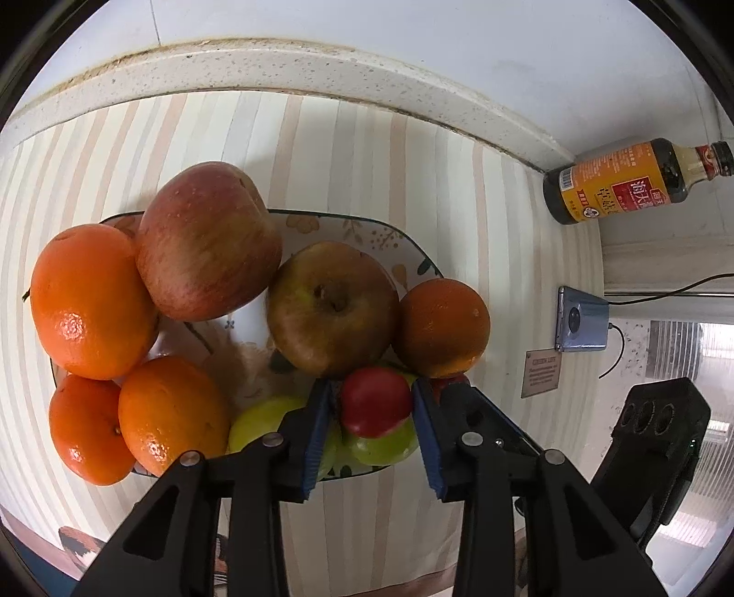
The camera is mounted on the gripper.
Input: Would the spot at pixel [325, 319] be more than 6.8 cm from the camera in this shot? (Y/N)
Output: Y.
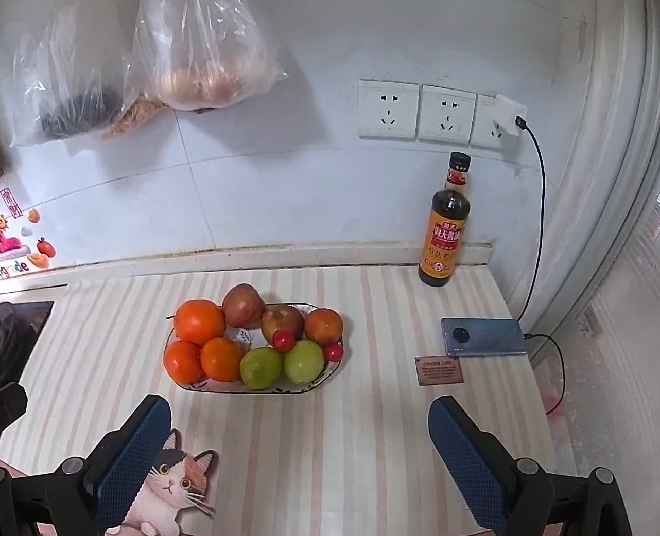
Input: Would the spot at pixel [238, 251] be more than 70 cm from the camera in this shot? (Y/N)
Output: N.
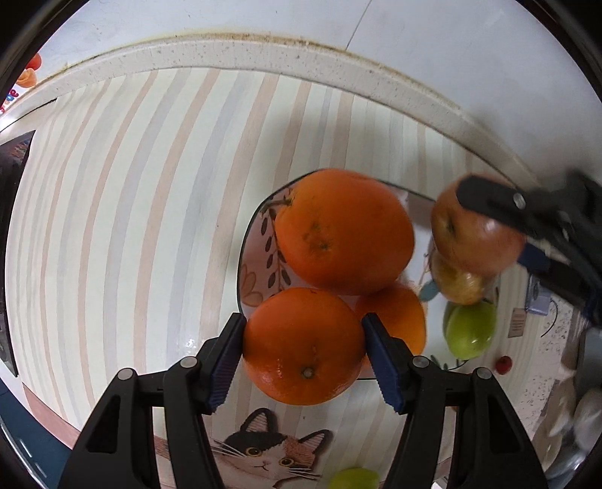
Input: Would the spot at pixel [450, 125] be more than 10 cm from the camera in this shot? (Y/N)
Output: Y.
